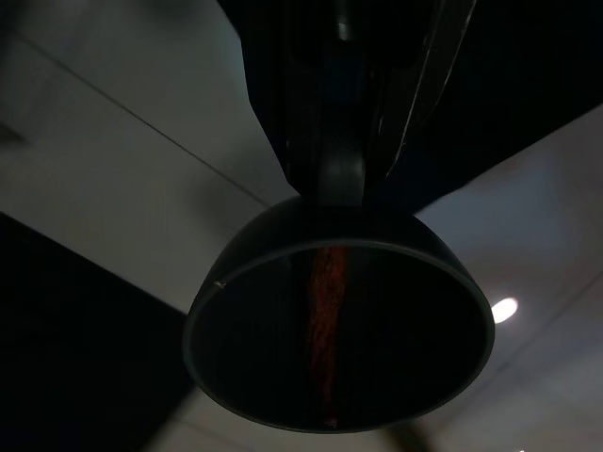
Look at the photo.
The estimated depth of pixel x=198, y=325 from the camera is 4 in.
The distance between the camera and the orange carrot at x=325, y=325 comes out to 6 in.
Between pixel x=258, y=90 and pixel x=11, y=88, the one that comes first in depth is pixel x=258, y=90.
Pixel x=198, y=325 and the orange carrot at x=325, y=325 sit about 2 in from each other.
